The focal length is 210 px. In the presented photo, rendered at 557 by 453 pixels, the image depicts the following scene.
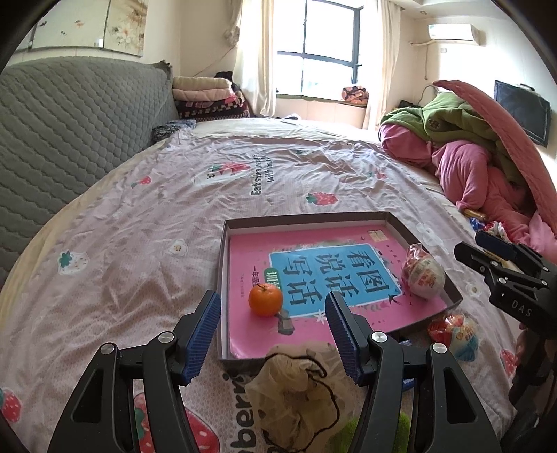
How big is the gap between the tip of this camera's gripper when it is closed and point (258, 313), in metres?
0.100

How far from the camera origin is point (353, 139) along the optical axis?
3.117 ft

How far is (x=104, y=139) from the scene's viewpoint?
0.592m

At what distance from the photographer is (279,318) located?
228mm

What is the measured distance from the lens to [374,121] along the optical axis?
2367 millimetres

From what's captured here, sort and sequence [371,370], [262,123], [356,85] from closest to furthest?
[371,370]
[262,123]
[356,85]

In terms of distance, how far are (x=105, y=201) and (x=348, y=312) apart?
565 mm

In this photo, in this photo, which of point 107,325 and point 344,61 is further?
point 344,61

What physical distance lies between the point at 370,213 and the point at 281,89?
3131 mm

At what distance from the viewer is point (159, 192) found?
44.0 cm

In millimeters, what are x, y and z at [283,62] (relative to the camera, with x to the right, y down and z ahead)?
(131, -2698, 2476)

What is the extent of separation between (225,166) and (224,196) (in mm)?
177

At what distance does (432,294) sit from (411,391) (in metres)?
0.125

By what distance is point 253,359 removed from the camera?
6.32 inches

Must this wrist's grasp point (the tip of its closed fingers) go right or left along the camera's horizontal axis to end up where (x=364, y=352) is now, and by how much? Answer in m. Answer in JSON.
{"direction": "right", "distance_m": 0.034}

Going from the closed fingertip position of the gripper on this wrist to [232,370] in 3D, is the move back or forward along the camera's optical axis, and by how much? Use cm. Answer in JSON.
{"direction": "forward", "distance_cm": 4.2}

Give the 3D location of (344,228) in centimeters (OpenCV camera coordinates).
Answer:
(12.1, -1.9, 36.6)

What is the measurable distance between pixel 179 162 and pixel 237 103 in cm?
132.7

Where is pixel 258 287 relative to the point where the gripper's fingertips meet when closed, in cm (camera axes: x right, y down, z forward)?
(-1.8, 1.7, 9.7)

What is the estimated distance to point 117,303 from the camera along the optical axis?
0.220 meters

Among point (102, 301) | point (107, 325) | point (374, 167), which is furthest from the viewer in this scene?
point (374, 167)

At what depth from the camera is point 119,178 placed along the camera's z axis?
514 millimetres

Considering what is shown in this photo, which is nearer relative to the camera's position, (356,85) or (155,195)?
(155,195)

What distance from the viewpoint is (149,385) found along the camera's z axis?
0.155 feet

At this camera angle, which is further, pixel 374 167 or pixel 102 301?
pixel 374 167

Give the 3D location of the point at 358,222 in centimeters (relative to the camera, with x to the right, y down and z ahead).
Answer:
(15.2, -3.1, 37.1)

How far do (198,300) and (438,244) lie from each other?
0.426 m
